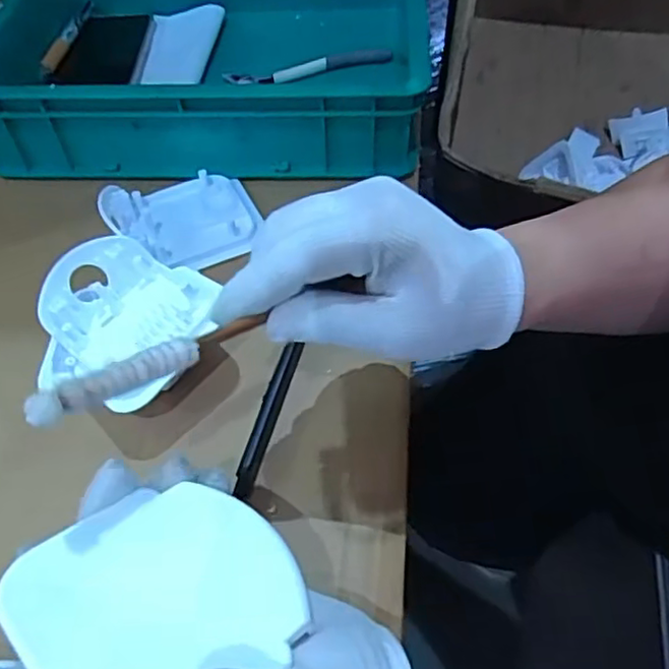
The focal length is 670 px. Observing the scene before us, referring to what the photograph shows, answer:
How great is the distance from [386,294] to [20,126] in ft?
1.129

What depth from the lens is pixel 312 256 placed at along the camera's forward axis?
10.34 inches

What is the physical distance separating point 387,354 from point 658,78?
77.8cm

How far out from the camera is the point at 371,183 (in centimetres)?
29.0

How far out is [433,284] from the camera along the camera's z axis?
0.269m

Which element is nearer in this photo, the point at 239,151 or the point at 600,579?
the point at 239,151

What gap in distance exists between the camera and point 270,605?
235mm

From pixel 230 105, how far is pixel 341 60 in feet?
0.557

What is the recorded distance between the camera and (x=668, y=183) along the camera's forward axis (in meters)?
0.372

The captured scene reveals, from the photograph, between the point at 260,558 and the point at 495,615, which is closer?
the point at 260,558

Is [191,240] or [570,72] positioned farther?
[570,72]

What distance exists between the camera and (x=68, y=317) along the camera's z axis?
378 millimetres

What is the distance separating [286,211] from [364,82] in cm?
33.8

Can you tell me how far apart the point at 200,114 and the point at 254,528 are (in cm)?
30.2

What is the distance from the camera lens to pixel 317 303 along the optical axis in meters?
0.275

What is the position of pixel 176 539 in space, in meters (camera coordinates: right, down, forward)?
(-0.059, 0.076, 0.249)

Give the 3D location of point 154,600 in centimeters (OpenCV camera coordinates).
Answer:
(-6.2, 9.1, 23.0)

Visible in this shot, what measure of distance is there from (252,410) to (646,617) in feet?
2.235

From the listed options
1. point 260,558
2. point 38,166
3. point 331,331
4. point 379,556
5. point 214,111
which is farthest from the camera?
point 38,166

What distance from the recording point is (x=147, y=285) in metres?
0.398

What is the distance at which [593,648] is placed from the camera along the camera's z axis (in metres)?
0.818

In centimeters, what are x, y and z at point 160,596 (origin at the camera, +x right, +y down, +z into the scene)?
(-6.1, 9.1, 23.2)

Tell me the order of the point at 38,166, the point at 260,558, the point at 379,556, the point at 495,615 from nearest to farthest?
1. the point at 260,558
2. the point at 379,556
3. the point at 38,166
4. the point at 495,615
